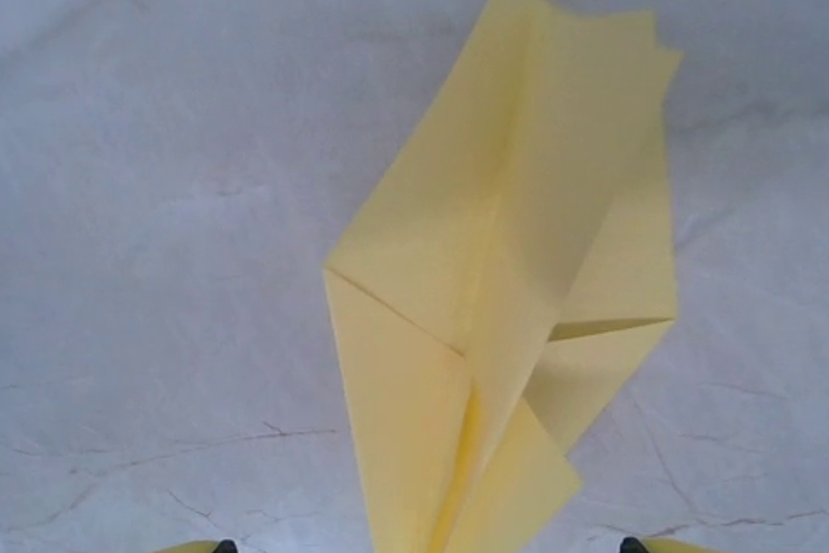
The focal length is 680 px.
[request] Tell me how long the paper is, end to end. No need to be exact. Spell it out.
[reply] Eighteen centimetres
[request] What would you say the width of the paper is? No need to be exact. Spell it out.
[reply] Ten centimetres
[request] How far does the paper lie from the point of view of this shot? No need to be exact. Spell it out.
[reply] Twenty centimetres
